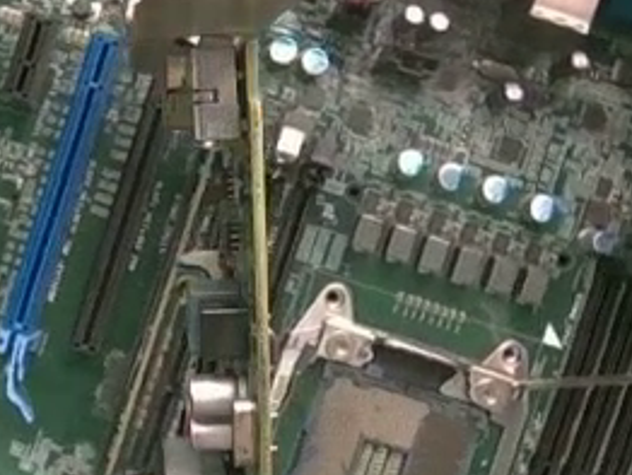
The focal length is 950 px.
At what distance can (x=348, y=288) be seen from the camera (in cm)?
29.2

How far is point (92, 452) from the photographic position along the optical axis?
0.925 feet

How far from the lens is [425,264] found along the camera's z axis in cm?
28.8

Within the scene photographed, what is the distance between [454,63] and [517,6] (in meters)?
0.025

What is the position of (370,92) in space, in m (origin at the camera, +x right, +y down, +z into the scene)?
(0.016, -0.043, 0.291)

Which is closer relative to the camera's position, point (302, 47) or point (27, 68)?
point (27, 68)

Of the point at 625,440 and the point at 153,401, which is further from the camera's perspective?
the point at 625,440

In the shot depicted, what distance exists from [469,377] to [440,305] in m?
0.023

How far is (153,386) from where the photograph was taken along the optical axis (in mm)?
281

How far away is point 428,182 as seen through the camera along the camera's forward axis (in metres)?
0.294

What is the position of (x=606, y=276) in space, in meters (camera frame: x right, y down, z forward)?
(0.086, 0.011, 0.302)

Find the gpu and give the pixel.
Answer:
(252, 244)

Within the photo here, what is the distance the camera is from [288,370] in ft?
0.946

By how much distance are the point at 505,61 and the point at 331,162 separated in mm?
66

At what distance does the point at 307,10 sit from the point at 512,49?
0.062 metres

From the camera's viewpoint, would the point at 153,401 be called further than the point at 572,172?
No

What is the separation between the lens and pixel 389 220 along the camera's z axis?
29.2 cm

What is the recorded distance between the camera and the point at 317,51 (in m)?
0.280
